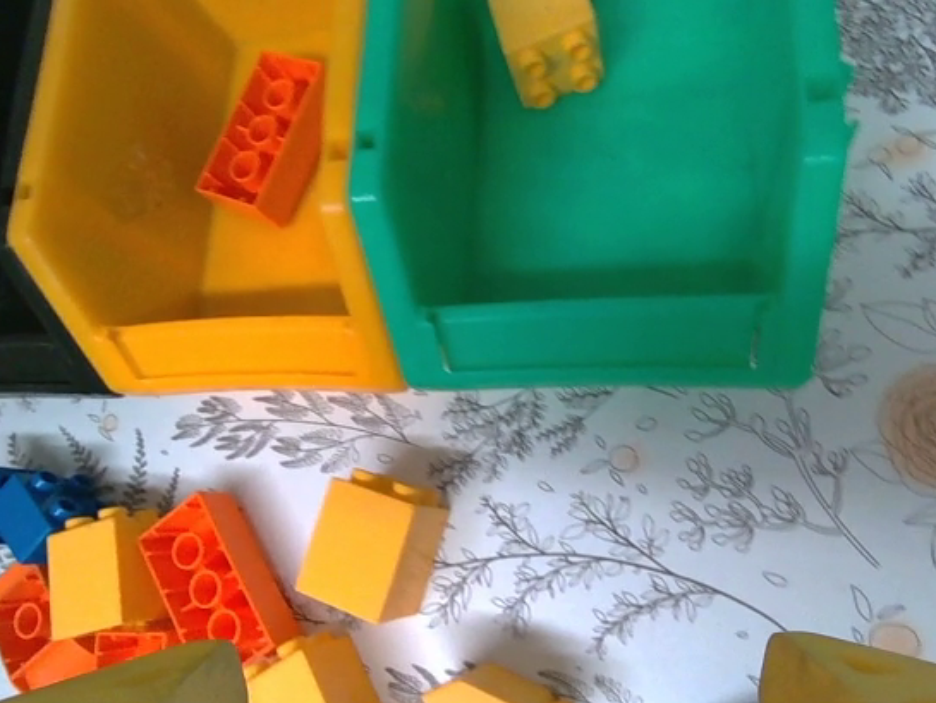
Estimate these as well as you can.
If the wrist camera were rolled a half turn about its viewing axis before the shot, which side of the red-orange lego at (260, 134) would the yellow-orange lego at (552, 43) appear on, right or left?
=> left
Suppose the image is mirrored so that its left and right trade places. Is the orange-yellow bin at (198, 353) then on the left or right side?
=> right
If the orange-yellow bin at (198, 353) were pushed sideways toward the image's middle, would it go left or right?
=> right
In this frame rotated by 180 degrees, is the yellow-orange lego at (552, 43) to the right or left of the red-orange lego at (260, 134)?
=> left
